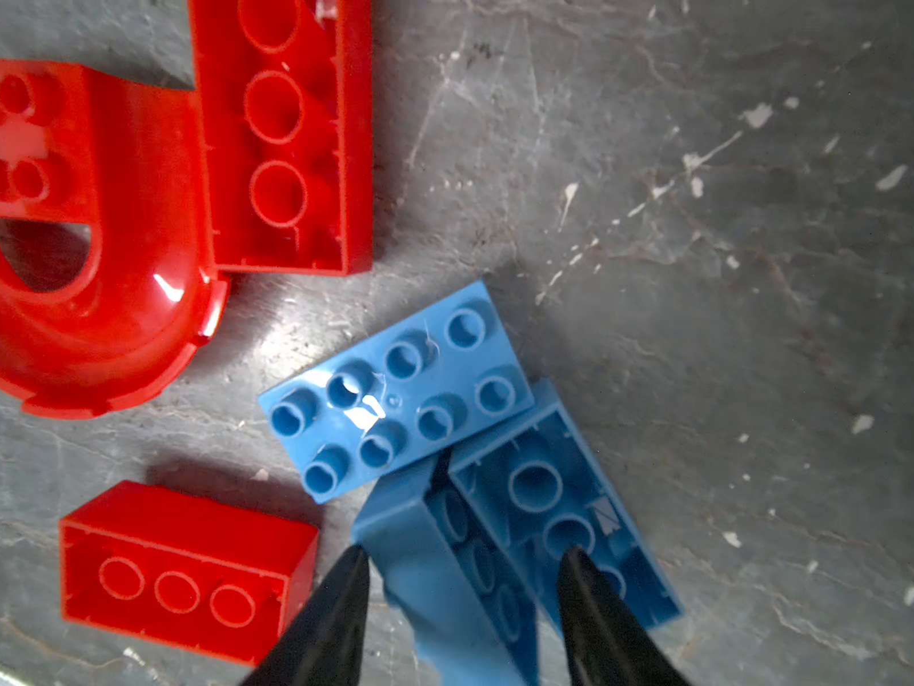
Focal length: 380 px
Which way could the studs-up blue brick @ (400, 386) slide in the image and risk hitting the red arch, right or left? left
If every pixel's x is replaced by image width minus x, does the studs-up blue brick @ (400, 386) then sit to the left or right of the red arch? left
If the photo is trimmed a little at a time from the bottom, which of the red arch or the studs-up blue brick @ (400, 386) gets cut off first? the studs-up blue brick
